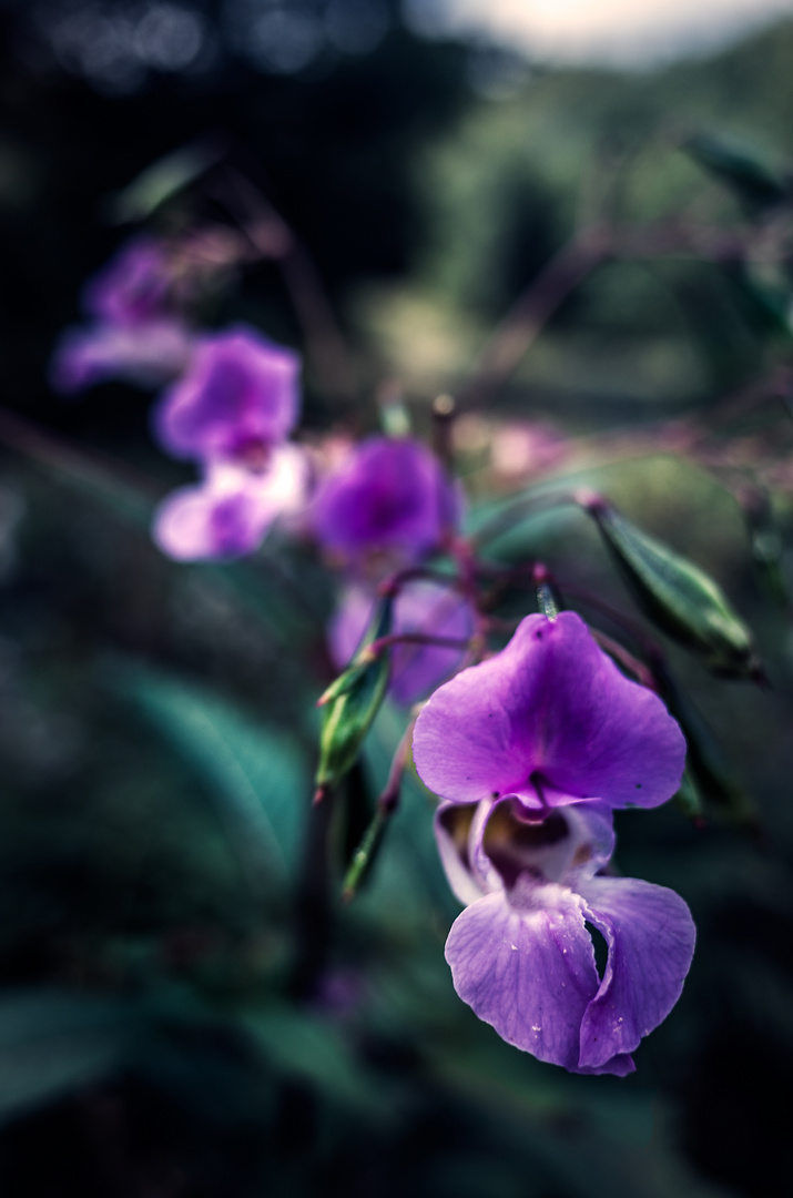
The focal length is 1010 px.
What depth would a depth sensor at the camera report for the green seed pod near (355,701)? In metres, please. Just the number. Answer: 0.095
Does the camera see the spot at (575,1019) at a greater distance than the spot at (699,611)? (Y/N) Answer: N
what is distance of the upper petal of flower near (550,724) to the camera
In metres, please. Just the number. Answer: 0.082
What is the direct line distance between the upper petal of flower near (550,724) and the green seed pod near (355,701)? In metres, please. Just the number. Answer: 0.021
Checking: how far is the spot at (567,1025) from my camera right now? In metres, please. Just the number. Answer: 0.077
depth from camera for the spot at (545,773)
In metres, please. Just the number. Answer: 0.085
